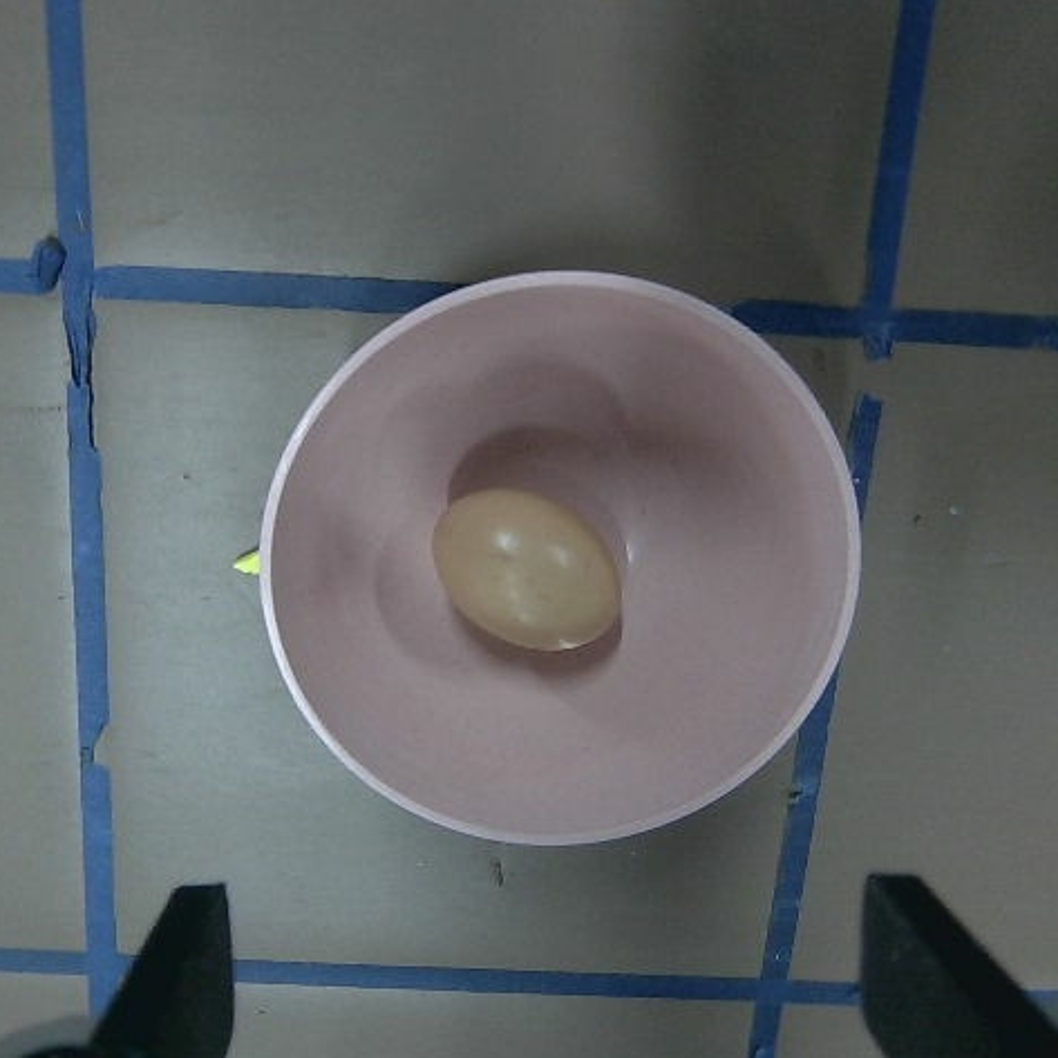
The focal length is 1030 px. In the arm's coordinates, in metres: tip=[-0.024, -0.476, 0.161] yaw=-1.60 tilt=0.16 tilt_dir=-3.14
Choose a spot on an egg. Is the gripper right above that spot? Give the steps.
Egg: at (529, 571)
Spot straight below the gripper: (499, 615)
Error right in the image ≈ 0.009 m
Error up in the image ≈ 0.013 m
Image right, in the arm's axes = (cos(yaw), sin(yaw)) = (cos(-1.60), sin(-1.60)) = (-0.029, -1.000)
Image up, in the arm's axes = (-sin(yaw), cos(yaw)) = (1.000, -0.029)
Move = error right * image right + error up * image up = 0.009 * (-0.029, -1.000) + 0.013 * (1.000, -0.029) = (0.013, -0.009) m
New position = tip + move = (-0.024, -0.476) + (0.013, -0.009) = (-0.011, -0.485) m
Length of the move = sqrt(0.013^2 + (-0.009)^2) = 0.016 m
Lined up (within 0.02 m)? 0.016 < 0.02, so yes
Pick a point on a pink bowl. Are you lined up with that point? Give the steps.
Pink bowl: at (613, 397)
Spot straight below the gripper: (499, 615)
Error right in the image ≈ 0.034 m
Error up in the image ≈ 0.058 m
Image right, in the arm's axes = (cos(yaw), sin(yaw)) = (cos(-1.60), sin(-1.60)) = (-0.029, -1.000)
Image up, in the arm's axes = (-sin(yaw), cos(yaw)) = (1.000, -0.029)
Move = error right * image right + error up * image up = 0.034 * (-0.029, -1.000) + 0.058 * (1.000, -0.029) = (0.057, -0.036) m
New position = tip + move = (-0.024, -0.476) + (0.057, -0.036) = (0.033, -0.512) m
Length of the move = sqrt(0.057^2 + (-0.036)^2) = 0.067 m
Lined up (within 0.02 m)? 0.067 >= 0.02, so no
